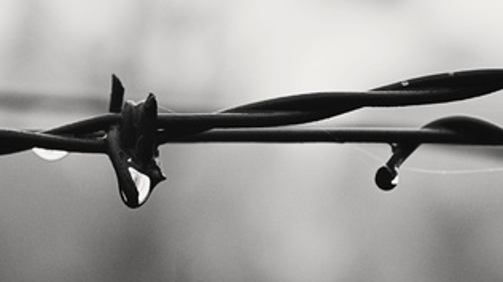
### Measure the width of the wire barb point at <134, 147> from the image. Tell me briefly.
roughly 9mm

